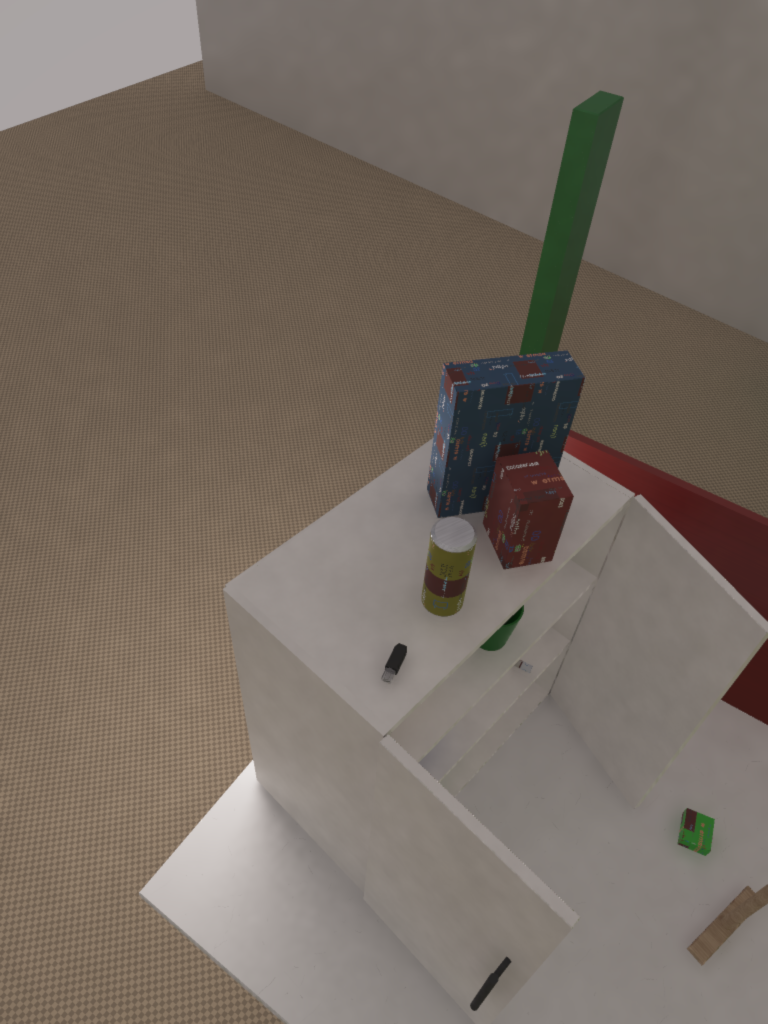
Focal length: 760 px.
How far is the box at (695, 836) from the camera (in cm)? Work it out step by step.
Physical size ≈ 6.5 cm
Edges: (693, 850), (699, 813)
Apparent size = √((699 - 693)² + (850 - 813)²) = 37 px
Distance from the camera = focal length · physical size / apparent size = 760 · 6.5 / 37 = 133.5 cm
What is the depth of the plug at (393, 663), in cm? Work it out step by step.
Physical size ≈ 4.9 cm
Edges: (385, 681), (403, 645)
Apparent size = √((403 - 385)² + (681 - 645)²) = 40 px
Distance from the camera = focal length · physical size / apparent size = 760 · 4.9 / 40 = 93.1 cm
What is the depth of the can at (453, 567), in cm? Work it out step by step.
Physical size ≈ 5.1 cm
Edges: (426, 563), (469, 570)
Apparent size = √((469 - 426)² + (570 - 563)²) = 44 px
Distance from the camera = focal length · physical size / apparent size = 760 · 5.1 / 44 = 88.1 cm
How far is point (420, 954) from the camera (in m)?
1.171
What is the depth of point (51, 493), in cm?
270.2
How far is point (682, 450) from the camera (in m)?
3.025
